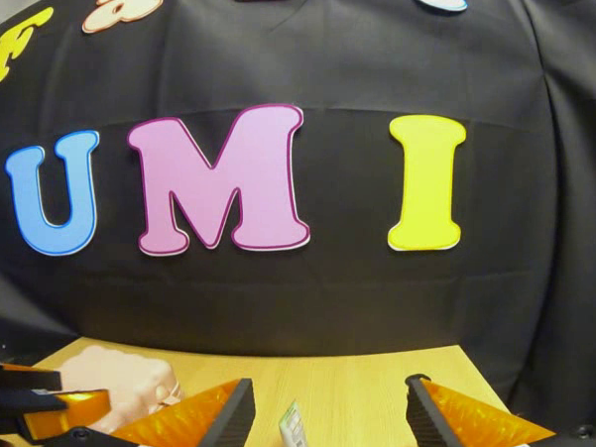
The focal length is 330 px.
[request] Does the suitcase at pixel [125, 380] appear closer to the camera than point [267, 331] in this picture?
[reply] yes
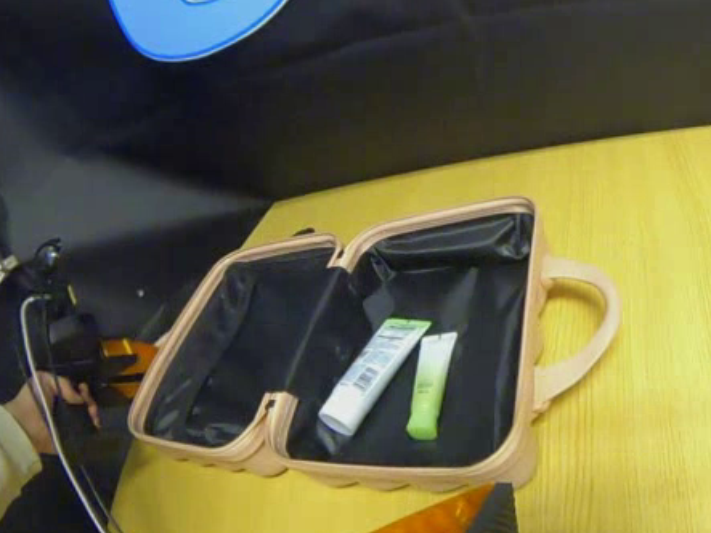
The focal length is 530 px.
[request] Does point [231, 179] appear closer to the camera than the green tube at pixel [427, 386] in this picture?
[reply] no
